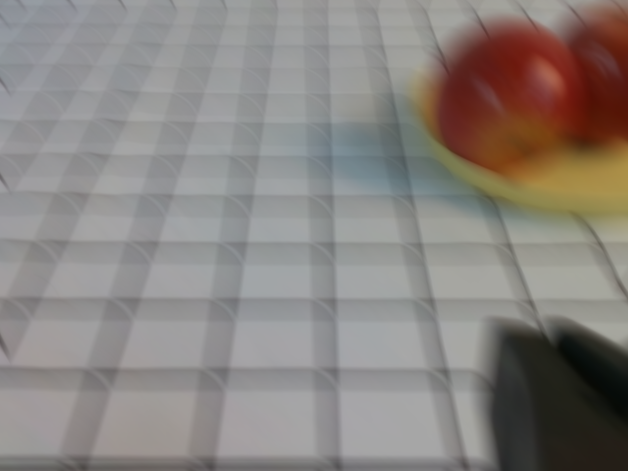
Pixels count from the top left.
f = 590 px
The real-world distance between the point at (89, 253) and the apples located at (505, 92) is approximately 230 mm.
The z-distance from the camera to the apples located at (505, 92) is 304 mm.
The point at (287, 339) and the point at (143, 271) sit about 86 mm from each other.
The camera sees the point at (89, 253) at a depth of 311 mm.
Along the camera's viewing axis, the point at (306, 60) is 482 mm out.
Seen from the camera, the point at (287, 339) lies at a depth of 268 mm.
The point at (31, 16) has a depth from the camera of 545 mm.
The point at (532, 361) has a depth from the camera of 94 mm.
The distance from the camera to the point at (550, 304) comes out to 285 mm.
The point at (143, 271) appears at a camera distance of 301 mm.
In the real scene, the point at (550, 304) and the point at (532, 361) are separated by 207 mm, point to point.
